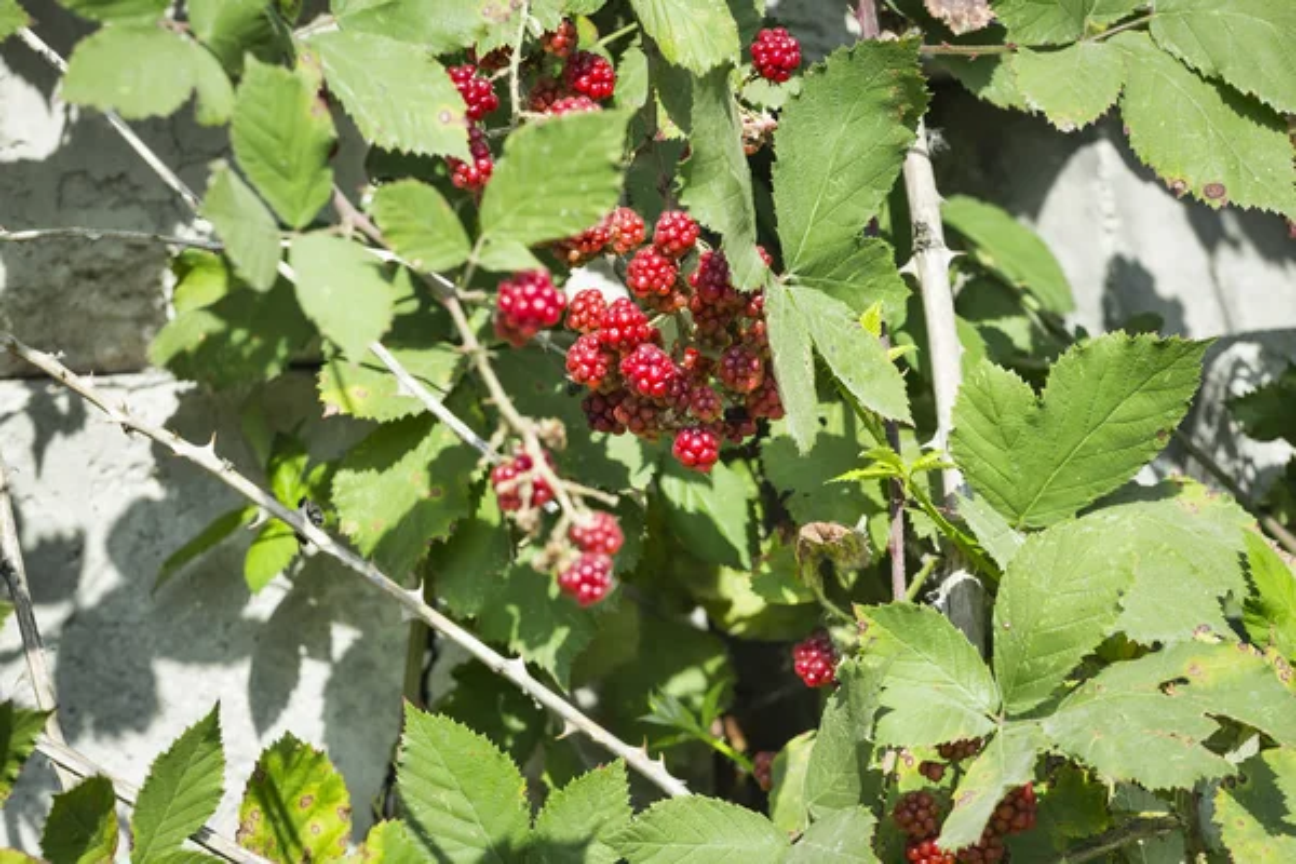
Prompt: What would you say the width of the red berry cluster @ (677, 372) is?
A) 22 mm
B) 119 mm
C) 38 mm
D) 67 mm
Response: D

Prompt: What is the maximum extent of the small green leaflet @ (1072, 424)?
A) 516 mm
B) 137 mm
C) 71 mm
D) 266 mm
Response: C

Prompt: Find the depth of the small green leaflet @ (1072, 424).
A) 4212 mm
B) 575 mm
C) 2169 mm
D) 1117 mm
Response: B

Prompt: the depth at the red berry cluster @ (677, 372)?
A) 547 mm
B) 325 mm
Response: A

